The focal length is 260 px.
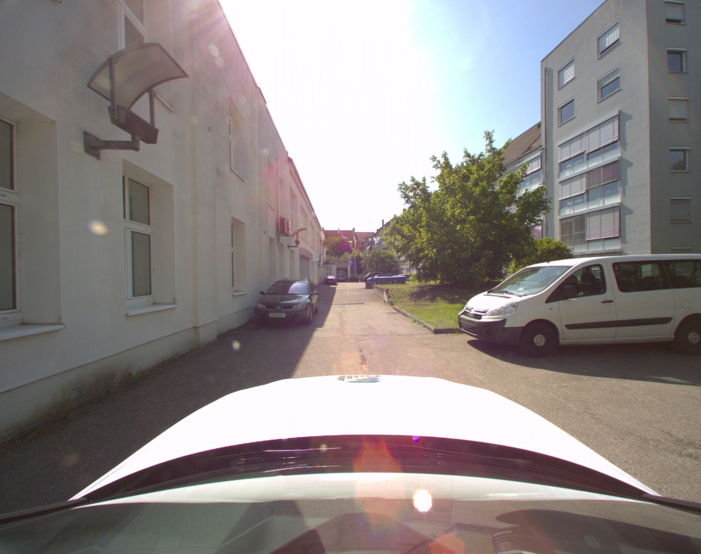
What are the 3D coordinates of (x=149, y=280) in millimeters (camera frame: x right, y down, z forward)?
(-3924, 91, 5002)

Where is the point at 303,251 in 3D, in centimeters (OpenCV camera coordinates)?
(-410, -186, 2074)

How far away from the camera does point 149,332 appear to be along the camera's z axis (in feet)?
14.1

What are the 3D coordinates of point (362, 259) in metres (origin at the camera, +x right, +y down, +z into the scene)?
(1.89, -4.18, 68.68)

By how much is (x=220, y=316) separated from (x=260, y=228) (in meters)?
4.33

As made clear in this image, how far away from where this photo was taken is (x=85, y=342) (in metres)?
3.24

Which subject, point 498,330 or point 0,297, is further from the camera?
point 498,330

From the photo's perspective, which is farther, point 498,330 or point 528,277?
point 528,277

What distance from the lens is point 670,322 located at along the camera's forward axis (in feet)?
16.5

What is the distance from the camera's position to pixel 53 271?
299 centimetres

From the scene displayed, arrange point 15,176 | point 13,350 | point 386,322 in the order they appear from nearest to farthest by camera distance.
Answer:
point 13,350
point 15,176
point 386,322

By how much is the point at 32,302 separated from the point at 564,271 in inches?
312

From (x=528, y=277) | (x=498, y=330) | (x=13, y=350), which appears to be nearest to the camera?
(x=13, y=350)

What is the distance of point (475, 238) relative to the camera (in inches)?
514

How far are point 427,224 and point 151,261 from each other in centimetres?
1117

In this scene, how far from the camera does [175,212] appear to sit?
16.5 feet

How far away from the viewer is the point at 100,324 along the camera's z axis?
3440mm

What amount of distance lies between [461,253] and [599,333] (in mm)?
11047

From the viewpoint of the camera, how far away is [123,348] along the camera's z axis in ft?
12.4

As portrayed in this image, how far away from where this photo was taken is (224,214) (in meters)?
7.15

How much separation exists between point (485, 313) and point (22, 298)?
6.70 meters

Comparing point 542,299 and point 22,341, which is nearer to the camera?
point 22,341

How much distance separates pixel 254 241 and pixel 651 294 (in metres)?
10.6
